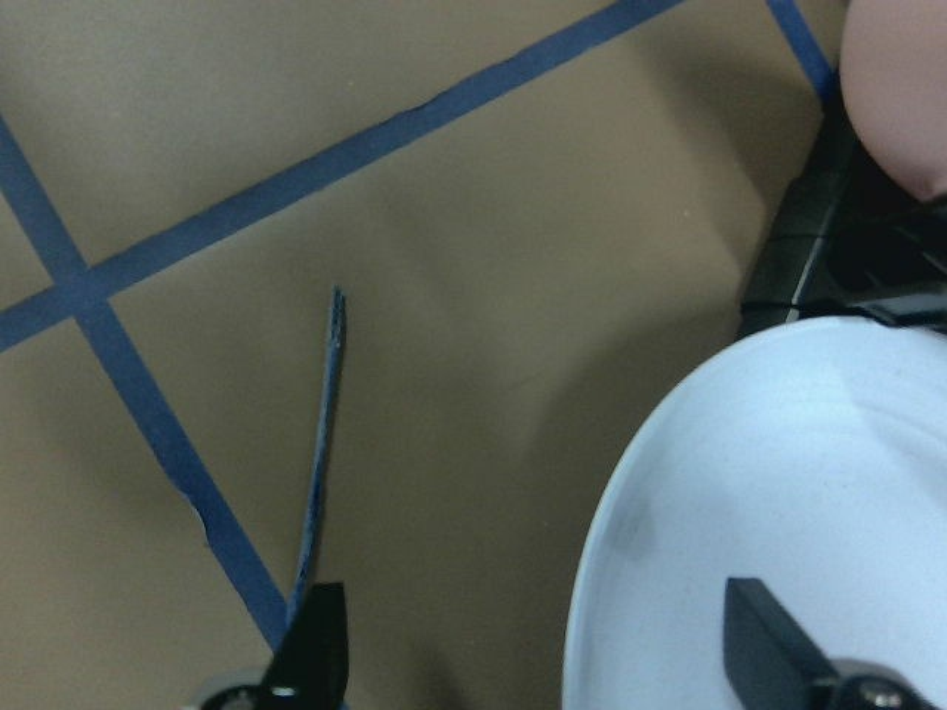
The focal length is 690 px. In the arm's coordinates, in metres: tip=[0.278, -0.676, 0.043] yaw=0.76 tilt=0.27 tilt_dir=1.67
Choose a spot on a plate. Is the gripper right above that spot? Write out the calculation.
Plate: pixel (784, 474)
Going straight down, the gripper lands at: (497, 568)
Offset right in the image ≈ 0.081 m
Offset up in the image ≈ 0.027 m
Image right, in the arm's axes = (cos(yaw), sin(yaw)) = (cos(0.76), sin(0.76)) = (0.725, 0.689)
Image up, in the arm's axes = (-sin(yaw), cos(yaw)) = (-0.689, 0.725)
Move = offset right × image right + offset up × image up = 0.081 × (0.725, 0.689) + 0.027 × (-0.689, 0.725) = (0.040, 0.075) m
New position = tip + move = (0.278, -0.676) + (0.040, 0.075) = (0.318, -0.601) m
Length of the move = √(0.040² + 0.075²) = 0.085 m
Lined up (within 0.02 m)? 0.085 ≥ 0.02, so no
